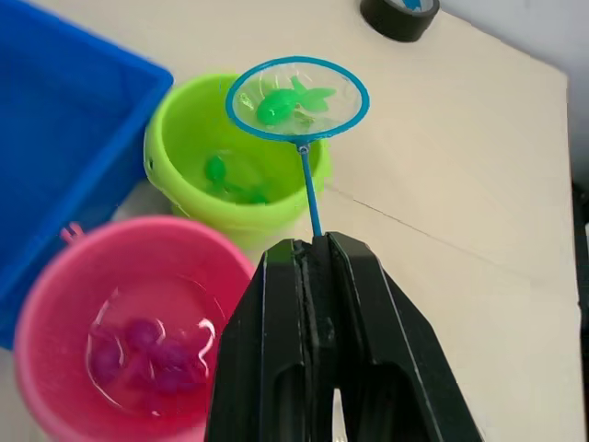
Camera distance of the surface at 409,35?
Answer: 45.8 centimeters.
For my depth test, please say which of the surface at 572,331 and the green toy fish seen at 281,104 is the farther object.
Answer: The surface at 572,331.
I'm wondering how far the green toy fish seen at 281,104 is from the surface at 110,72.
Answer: 15.1 centimeters.
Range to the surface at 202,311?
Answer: 23.3 centimeters.
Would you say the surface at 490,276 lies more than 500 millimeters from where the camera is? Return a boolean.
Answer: False
